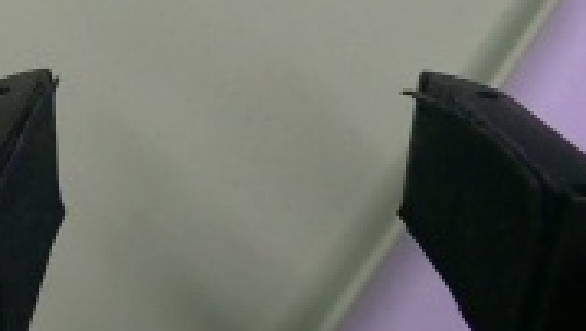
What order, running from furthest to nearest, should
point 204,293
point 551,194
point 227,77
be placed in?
point 227,77 > point 204,293 > point 551,194

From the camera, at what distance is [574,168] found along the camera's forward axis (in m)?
0.082

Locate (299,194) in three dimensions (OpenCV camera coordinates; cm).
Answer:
(0.1, 0.6, 16.7)

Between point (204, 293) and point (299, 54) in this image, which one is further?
point (299, 54)

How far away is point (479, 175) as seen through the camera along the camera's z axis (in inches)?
3.56

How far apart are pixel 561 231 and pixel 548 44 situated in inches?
5.10

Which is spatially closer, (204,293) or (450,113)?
(450,113)

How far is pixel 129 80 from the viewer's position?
0.560ft

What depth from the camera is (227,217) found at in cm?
16.2

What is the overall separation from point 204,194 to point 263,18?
5.1cm

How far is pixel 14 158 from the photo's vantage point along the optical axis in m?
0.077

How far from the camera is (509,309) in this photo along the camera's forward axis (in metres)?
0.086

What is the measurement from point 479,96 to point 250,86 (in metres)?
0.085

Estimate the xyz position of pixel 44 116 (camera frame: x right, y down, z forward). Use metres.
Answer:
(-0.033, -0.006, 0.091)

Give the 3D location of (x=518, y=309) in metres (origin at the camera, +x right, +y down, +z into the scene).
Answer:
(0.024, 0.015, 0.084)

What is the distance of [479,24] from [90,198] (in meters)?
0.110

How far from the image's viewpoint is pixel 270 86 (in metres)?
0.177

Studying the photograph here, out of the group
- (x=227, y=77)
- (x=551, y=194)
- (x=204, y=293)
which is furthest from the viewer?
(x=227, y=77)

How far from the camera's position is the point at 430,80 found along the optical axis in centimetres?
10.6

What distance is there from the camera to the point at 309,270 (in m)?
0.161

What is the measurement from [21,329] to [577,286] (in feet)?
0.199

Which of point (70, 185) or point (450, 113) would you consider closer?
point (450, 113)
